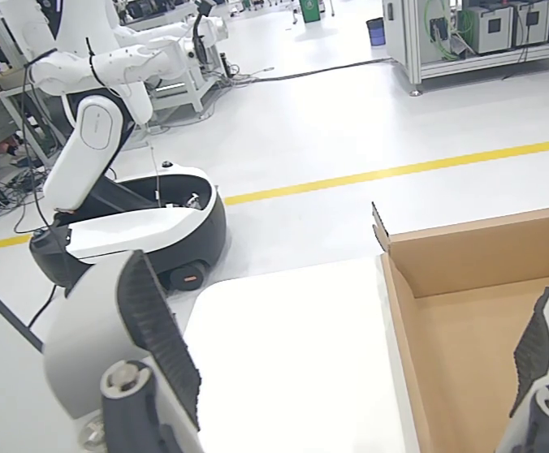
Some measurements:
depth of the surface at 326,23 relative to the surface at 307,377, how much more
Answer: 15.9 ft.
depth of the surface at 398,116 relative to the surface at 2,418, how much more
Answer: 7.0 ft.
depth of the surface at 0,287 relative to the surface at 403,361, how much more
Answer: 6.4 ft.
